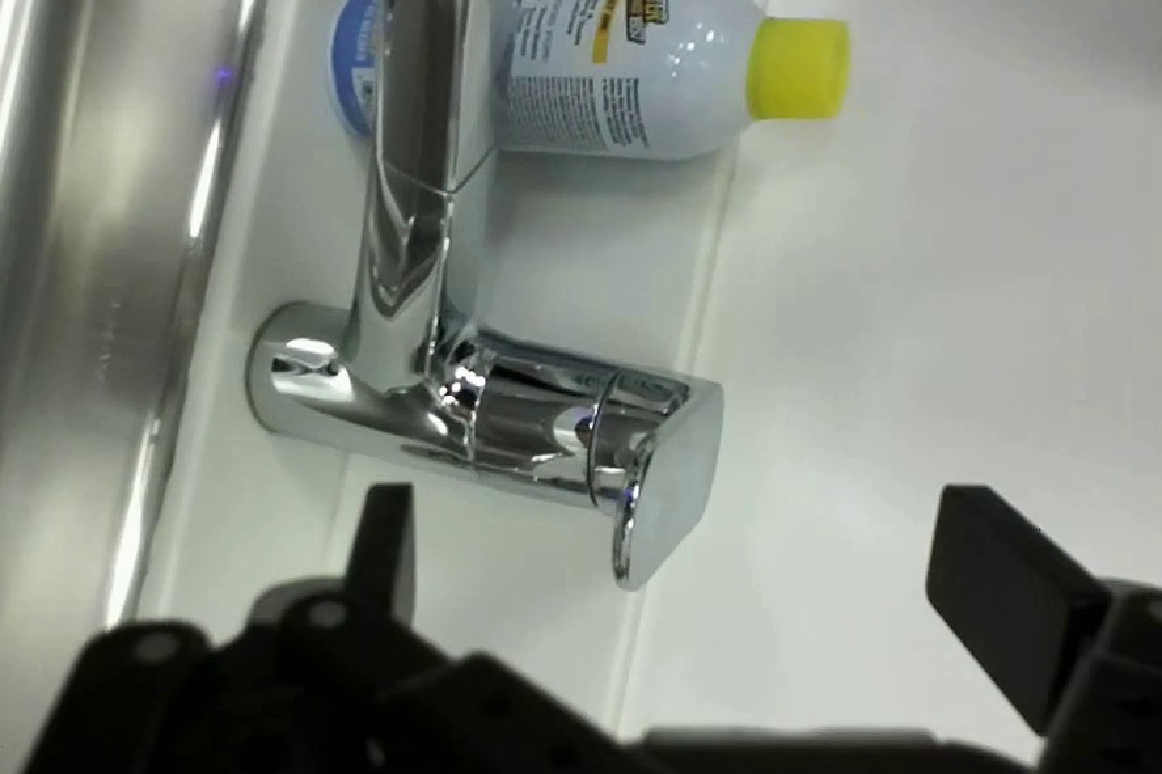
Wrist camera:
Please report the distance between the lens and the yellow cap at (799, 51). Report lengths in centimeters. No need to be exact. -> 33 centimeters.
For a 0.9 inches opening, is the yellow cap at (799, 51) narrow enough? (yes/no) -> No
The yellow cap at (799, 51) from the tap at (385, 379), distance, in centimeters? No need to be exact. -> That's roughly 18 centimeters.
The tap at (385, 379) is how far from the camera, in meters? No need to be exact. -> Depth: 0.35 meters.
